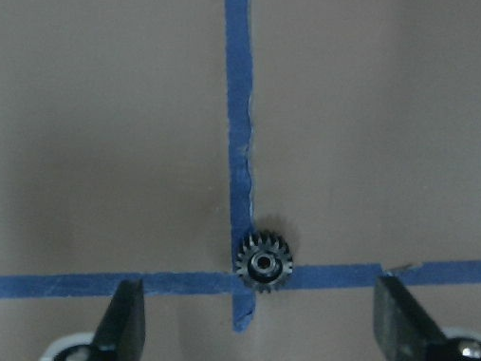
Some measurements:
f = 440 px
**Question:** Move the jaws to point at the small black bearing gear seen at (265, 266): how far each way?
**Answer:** 0.2 inches to the right, then 0.2 inches up

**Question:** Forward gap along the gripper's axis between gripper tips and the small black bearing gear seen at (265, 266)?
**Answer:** 0.4 inches

